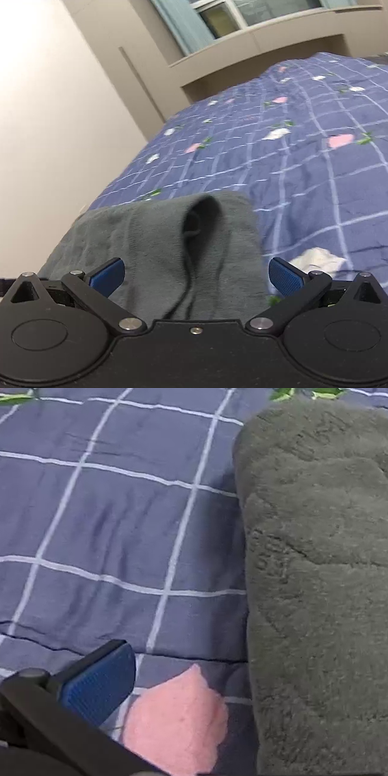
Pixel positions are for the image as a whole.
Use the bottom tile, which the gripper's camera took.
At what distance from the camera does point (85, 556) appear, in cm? Somewhere near 23.1 centimeters.
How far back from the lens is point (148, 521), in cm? The camera is 24.8 centimeters from point (148, 521).
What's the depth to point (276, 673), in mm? 142 millimeters.
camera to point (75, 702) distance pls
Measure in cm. It's roughly 11.1 centimeters from the lens.
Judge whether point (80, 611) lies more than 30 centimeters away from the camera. No
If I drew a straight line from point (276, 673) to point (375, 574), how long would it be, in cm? 4.4 centimeters or so.
